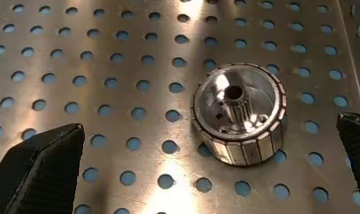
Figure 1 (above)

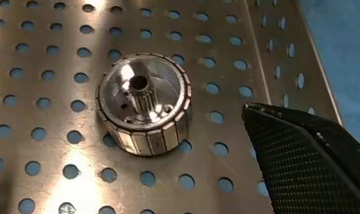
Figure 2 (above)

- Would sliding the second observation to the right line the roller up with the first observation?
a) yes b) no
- a)
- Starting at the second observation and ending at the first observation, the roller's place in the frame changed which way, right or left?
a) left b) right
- b)
